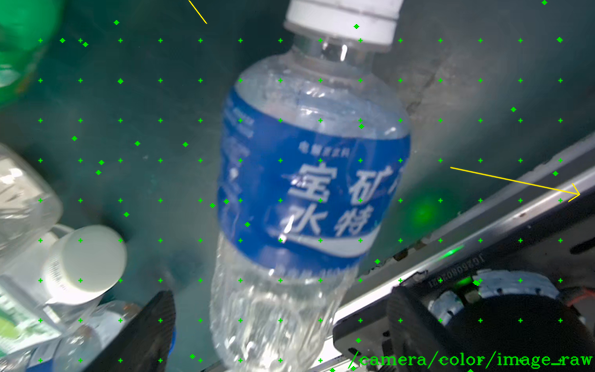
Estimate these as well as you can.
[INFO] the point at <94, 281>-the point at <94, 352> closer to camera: The point at <94, 281>
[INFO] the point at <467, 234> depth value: 15.4cm
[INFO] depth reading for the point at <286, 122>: 7.0cm
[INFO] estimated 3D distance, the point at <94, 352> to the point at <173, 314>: 15.1cm
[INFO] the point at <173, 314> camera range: 10.0cm
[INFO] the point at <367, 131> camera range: 7.5cm
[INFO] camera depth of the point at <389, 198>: 9.3cm
